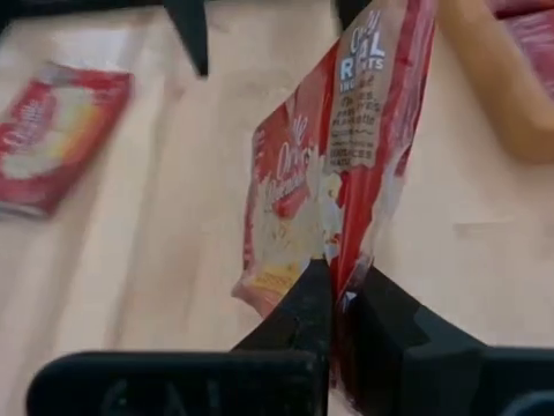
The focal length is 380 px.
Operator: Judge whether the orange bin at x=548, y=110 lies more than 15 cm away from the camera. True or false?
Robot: true
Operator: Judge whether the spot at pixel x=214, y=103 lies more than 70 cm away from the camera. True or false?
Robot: false
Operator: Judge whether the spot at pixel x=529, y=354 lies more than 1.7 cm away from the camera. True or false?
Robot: true
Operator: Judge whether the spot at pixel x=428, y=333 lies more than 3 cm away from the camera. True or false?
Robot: true
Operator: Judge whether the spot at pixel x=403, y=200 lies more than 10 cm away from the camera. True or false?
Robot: true
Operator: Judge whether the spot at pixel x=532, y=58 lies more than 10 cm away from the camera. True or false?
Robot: true
